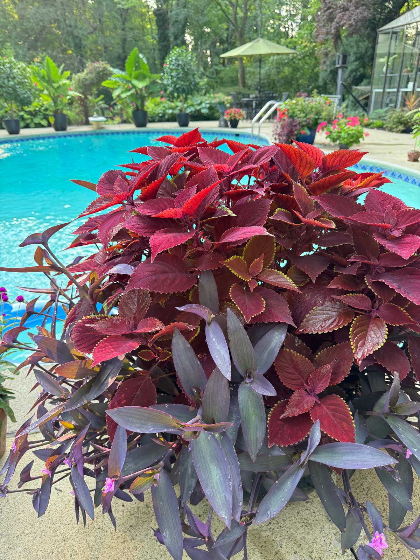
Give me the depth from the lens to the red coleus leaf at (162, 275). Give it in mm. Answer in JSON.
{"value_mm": 783}
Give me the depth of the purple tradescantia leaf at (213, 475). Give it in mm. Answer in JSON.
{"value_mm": 756}
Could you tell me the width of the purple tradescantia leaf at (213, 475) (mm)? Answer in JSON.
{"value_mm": 46}
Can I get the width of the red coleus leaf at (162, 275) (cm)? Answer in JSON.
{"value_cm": 5.8}
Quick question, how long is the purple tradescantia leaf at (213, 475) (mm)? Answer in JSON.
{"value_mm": 142}
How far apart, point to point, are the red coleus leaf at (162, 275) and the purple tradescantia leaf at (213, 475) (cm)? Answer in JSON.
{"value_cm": 30.3}
